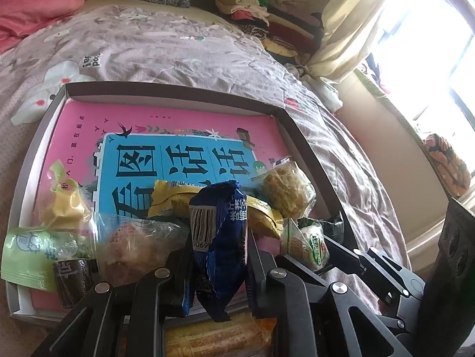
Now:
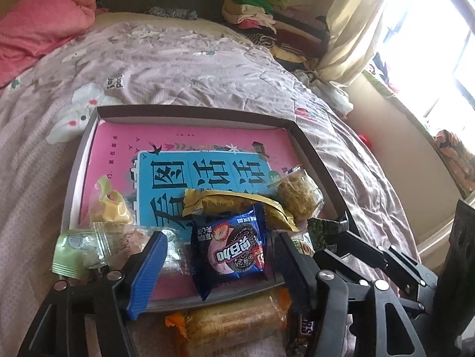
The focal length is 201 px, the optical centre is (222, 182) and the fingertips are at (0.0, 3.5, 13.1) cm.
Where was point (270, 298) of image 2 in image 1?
[252, 316]
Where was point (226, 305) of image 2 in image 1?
[197, 325]
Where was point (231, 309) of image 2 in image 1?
[204, 329]
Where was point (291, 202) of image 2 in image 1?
[279, 198]
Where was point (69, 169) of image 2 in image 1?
[25, 154]
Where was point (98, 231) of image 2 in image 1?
[47, 228]
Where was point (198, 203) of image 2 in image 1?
[167, 202]
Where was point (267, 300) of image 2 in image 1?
[248, 318]
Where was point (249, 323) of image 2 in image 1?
[225, 347]
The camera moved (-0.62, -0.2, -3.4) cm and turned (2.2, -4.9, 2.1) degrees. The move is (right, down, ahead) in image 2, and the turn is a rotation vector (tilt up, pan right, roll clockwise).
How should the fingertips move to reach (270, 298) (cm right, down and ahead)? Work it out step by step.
Same point in image 1: (252, 316)
Lens distortion: too large to triangulate
Depth ≈ 13.7 cm
Right of the camera ≈ 3.8 cm
Down from the camera ≈ 9.2 cm
From the fingertips = (right, down, depth) − fingertips = (3.8, 9.2, 13.7) − (0.0, 3.5, 13.1) = (3.8, 5.7, 0.6) cm
Between the fingers? no
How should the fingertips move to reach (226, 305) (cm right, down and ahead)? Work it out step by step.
Same point in image 1: (197, 325)
Lens distortion: too large to triangulate
Depth ≈ 12.6 cm
Right of the camera ≈ 0.3 cm
Down from the camera ≈ 8.9 cm
From the fingertips = (right, down, depth) − fingertips = (0.3, 8.9, 12.6) − (0.0, 3.5, 13.1) = (0.3, 5.4, -0.5) cm
Between the fingers? no
